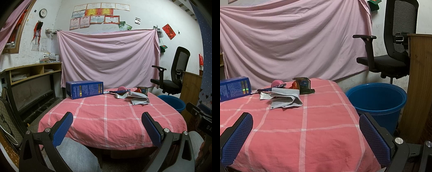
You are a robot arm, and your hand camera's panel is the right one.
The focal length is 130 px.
Relative to the camera, the blue bucket seen at (376,102) sits at a depth of 59cm.
The front-to-back separation from the pink checked cloth seen at (302,124) back to the crumpled grey paper seen at (287,100) is 8cm.
Looking through the camera, the black office chair seen at (392,46) is about 71cm away.
The 3D distance between the blue bucket seen at (376,102) and the dark printed packet seen at (303,84) comes to 38cm.
The image puts the surface at (283,135) at a depth of 21cm.
